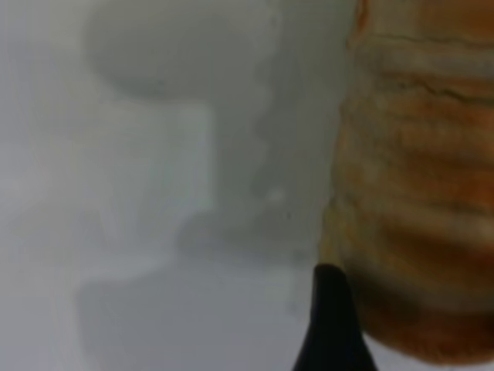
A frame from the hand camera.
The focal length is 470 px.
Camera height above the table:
14 cm.
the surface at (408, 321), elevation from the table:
5 cm.
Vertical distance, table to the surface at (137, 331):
0 cm.
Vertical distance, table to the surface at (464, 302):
5 cm.
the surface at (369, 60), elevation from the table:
3 cm.
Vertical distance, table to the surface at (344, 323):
5 cm.
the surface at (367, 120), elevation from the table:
3 cm.
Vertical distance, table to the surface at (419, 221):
5 cm.
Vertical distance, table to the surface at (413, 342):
5 cm.
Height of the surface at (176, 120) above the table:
0 cm.
